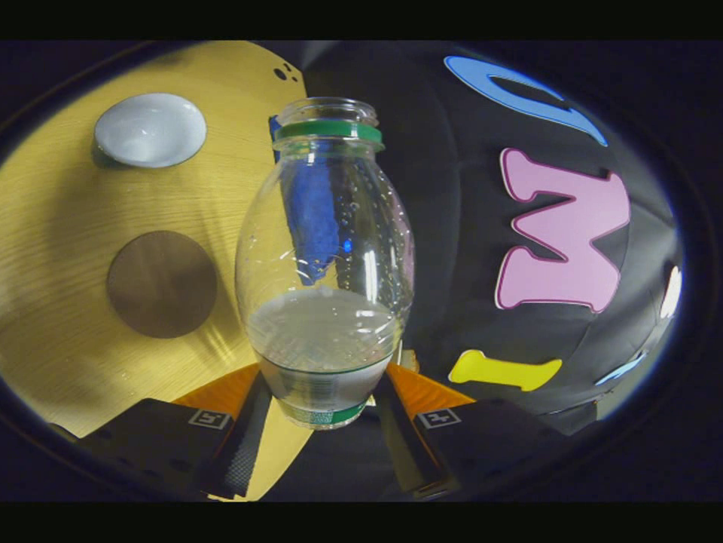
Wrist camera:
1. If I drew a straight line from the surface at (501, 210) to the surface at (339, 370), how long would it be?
402 millimetres
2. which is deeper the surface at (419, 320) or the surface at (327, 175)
the surface at (419, 320)
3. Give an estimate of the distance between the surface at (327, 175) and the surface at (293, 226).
23 millimetres
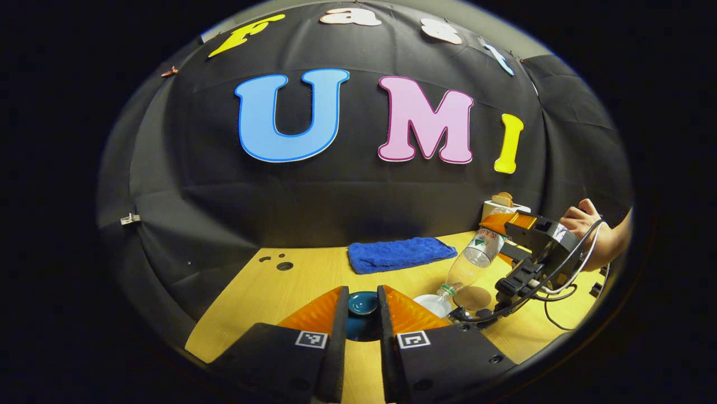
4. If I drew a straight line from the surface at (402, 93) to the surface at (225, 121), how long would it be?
541 millimetres
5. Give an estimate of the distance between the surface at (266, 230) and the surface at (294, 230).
100 millimetres
